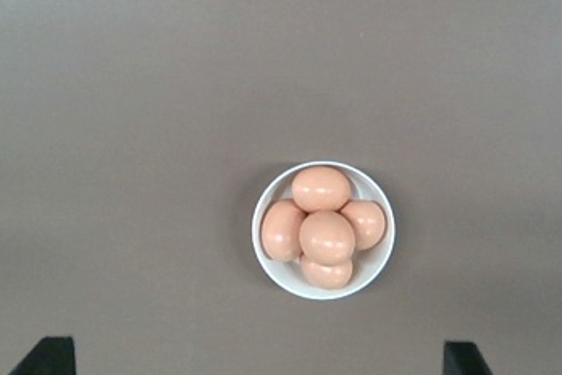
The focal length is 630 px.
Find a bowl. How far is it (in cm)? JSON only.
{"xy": [369, 262], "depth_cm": 53.7}
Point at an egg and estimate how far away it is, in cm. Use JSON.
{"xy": [322, 188], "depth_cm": 52.1}
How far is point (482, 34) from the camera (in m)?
0.553
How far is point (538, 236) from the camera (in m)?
0.575
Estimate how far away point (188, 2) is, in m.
0.549
